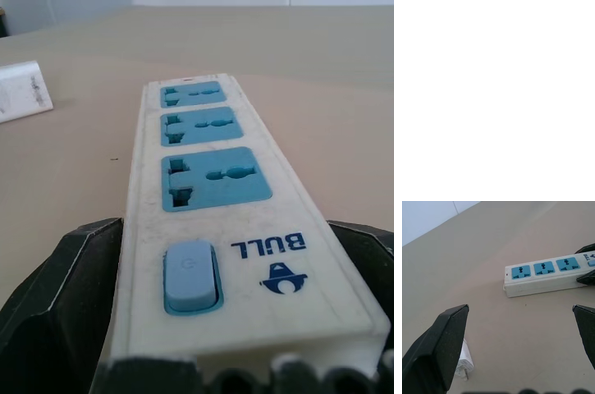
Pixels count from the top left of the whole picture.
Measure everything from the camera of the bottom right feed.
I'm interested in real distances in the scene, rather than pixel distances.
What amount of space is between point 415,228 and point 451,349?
630 mm

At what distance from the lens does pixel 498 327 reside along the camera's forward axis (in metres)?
0.26

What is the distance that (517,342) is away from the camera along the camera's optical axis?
0.23m

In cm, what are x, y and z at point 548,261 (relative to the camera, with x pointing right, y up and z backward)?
(9.0, 6.5, -28.2)

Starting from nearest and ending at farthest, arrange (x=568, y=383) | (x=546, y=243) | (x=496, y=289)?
(x=568, y=383)
(x=496, y=289)
(x=546, y=243)

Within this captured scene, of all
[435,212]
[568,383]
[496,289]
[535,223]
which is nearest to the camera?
[568,383]

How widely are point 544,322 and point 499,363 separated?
0.293ft

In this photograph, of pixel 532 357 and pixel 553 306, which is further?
pixel 553 306

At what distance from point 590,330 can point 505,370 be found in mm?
152

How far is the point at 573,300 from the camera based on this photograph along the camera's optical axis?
25.4cm

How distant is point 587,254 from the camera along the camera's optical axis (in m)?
0.27

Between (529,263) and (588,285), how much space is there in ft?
0.36

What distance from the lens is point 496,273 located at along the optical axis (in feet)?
1.14

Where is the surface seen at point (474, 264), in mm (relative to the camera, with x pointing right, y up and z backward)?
(-57, 79, -391)

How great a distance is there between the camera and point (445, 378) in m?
0.07

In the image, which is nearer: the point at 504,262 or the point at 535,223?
the point at 504,262

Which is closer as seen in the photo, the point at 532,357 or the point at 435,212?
the point at 532,357

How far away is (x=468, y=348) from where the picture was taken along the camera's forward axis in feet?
0.79

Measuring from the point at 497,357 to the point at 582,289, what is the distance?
0.587 feet

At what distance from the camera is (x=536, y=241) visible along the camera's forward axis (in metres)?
0.40

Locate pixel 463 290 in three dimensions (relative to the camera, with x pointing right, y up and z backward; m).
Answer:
(-0.074, 0.015, -0.338)

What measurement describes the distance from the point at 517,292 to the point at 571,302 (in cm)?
9.1

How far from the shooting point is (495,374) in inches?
8.09
